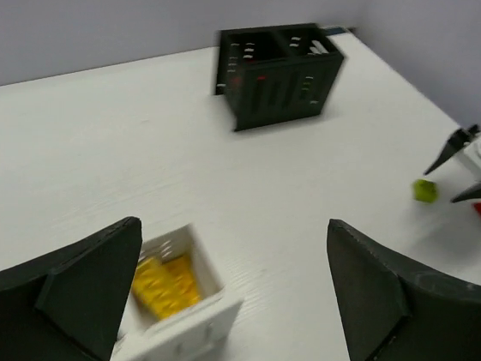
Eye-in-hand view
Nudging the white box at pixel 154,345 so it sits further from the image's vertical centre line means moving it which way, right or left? Left.
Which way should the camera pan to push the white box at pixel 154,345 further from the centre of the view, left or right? Right.
